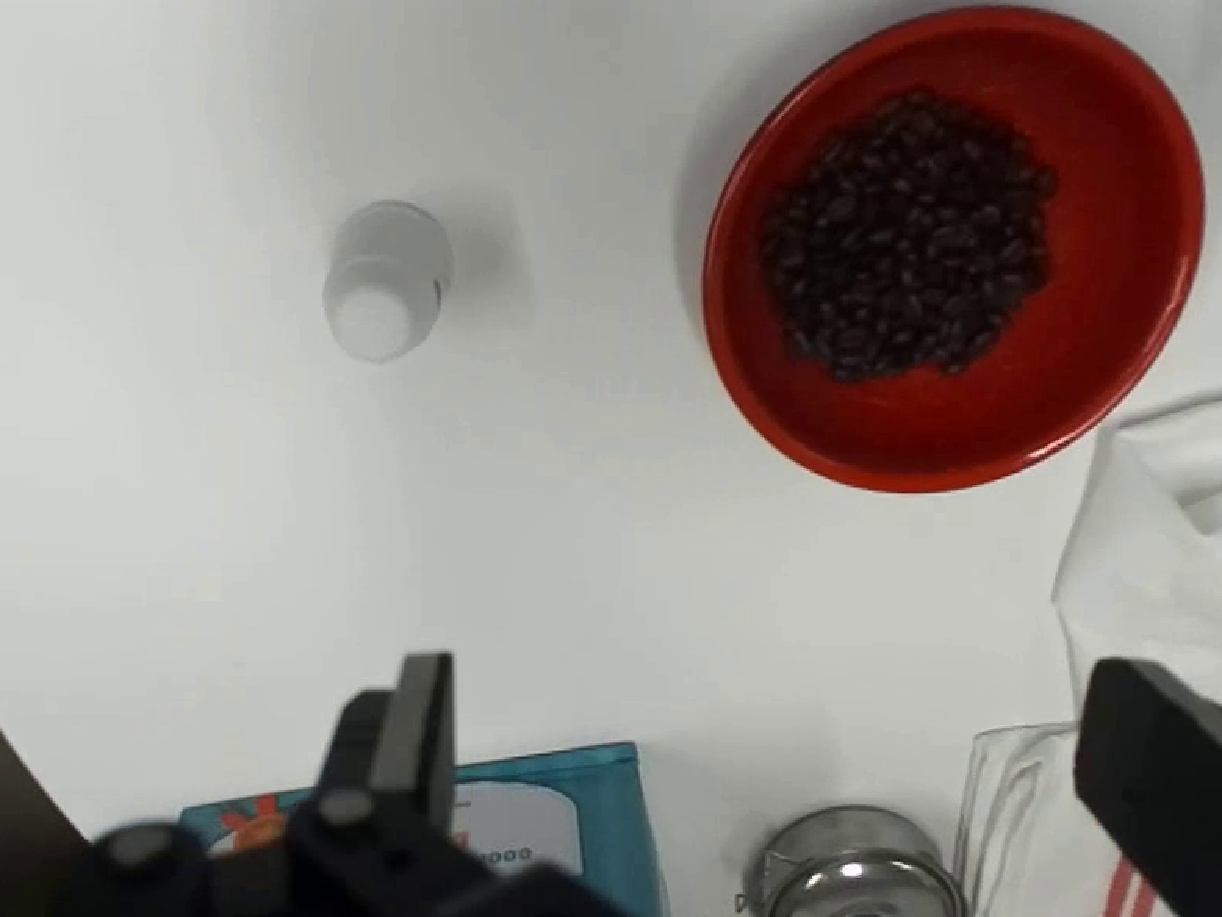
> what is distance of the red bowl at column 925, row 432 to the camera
429 mm.
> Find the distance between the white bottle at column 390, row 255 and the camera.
376 mm.
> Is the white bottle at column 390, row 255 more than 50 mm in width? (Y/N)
N.
